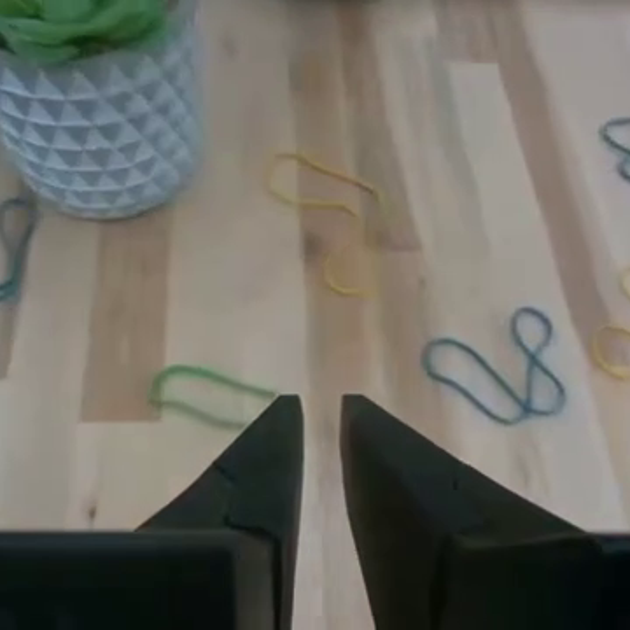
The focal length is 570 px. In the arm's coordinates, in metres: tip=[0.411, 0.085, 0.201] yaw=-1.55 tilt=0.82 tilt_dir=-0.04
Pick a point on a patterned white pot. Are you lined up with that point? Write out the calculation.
Patterned white pot: at (93, 116)
Going straight down, the gripper lands at: (259, 531)
Gap right in the picture ≈ -0.095 m
Gap up in the picture ≈ 0.194 m
Picture right, in the arm's axes = (cos(yaw), sin(yaw)) = (cos(-1.55), sin(-1.55)) = (0.021, -1.000)
Picture up, in the arm's axes = (-sin(yaw), cos(yaw)) = (1.000, 0.021)
Move = gap right × picture right + gap up × picture up = -0.095 × (0.021, -1.000) + 0.194 × (1.000, 0.021) = (0.192, 0.099) m
New position = tip + move = (0.411, 0.085) + (0.192, 0.099) = (0.603, 0.184) m
Length of the move = √(0.192² + 0.099²) = 0.216 m
Lined up (within 0.02 m)? 0.216 ≥ 0.02, so no
